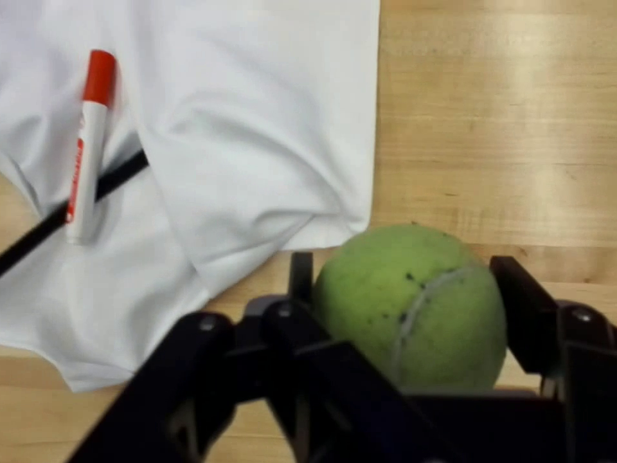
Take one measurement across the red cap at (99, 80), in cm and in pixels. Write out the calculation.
Physical size ~ 3.6 cm
Edge pixels: (96, 102), (105, 51)
Size in pixels = sqrt((105 - 96)**2 + (102 - 51)**2) = 52 px
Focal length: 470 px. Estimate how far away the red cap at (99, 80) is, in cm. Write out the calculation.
Depth = focal length * physical size / size in pixels = 470 * 3.6 / 52 = 32.5 cm
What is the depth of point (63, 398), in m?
0.380
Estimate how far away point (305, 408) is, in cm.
10.0
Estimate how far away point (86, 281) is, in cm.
34.7
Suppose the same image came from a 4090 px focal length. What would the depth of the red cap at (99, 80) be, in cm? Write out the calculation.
Depth = focal length * physical size / size in pixels = 4090 * 3.6 / 52 = 283.2 cm
